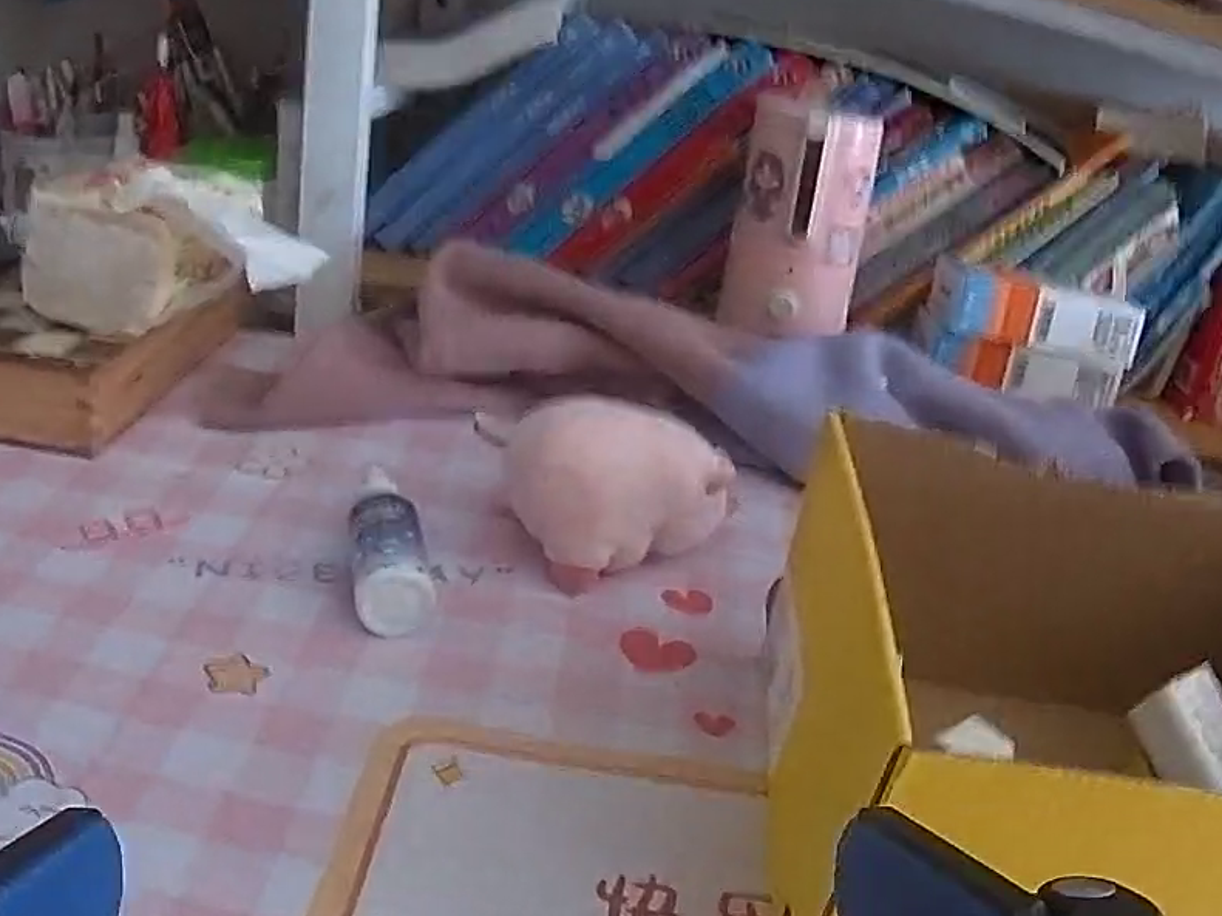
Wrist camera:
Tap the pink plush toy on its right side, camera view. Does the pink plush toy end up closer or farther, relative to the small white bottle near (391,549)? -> Closer.
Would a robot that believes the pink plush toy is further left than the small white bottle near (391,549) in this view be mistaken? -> Yes.
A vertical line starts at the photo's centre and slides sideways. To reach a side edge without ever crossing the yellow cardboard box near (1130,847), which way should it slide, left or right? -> Left.
